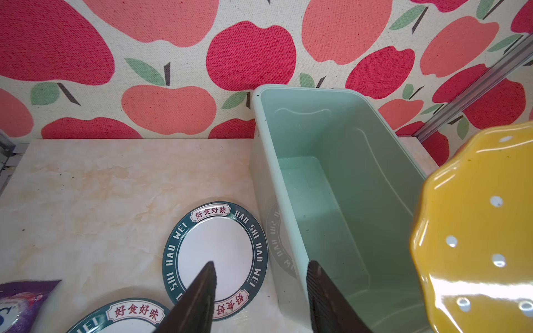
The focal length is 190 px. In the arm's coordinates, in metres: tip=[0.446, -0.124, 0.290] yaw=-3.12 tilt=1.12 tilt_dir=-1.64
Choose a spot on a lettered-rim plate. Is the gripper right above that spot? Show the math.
Lettered-rim plate: pixel (228, 307)
Going straight down, the gripper lands at: (228, 299)
Gap right in the picture ≈ 0.001 m
Gap up in the picture ≈ -0.010 m
Picture right, in the arm's axes = (cos(yaw), sin(yaw)) = (cos(-3.12), sin(-3.12)) = (-1.000, -0.022)
Picture up, in the arm's axes = (-sin(yaw), cos(yaw)) = (0.022, -1.000)
Move = gap right × picture right + gap up × picture up = 0.001 × (-1.000, -0.022) + (-0.010) × (0.022, -1.000) = (-0.001, 0.010) m
Target = tip + move = (0.446, -0.124) + (-0.001, 0.010) = (0.445, -0.114) m
Length of the move = √((-0.001)² + 0.010²) = 0.010 m
Lined up (within 0.02 m)? 0.010 < 0.02, so yes
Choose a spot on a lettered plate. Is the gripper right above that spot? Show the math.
Lettered plate: pixel (219, 234)
Going straight down, the gripper lands at: (228, 299)
Gap right in the picture ≈ -0.027 m
Gap up in the picture ≈ 0.099 m
Picture right, in the arm's axes = (cos(yaw), sin(yaw)) = (cos(-3.12), sin(-3.12)) = (-1.000, -0.022)
Picture up, in the arm's axes = (-sin(yaw), cos(yaw)) = (0.022, -1.000)
Move = gap right × picture right + gap up × picture up = -0.027 × (-1.000, -0.022) + 0.099 × (0.022, -1.000) = (0.029, -0.098) m
Target = tip + move = (0.446, -0.124) + (0.029, -0.098) = (0.475, -0.222) m
Length of the move = √(0.029² + (-0.098)²) = 0.102 m
Lined up (within 0.02 m)? 0.102 ≥ 0.02, so no
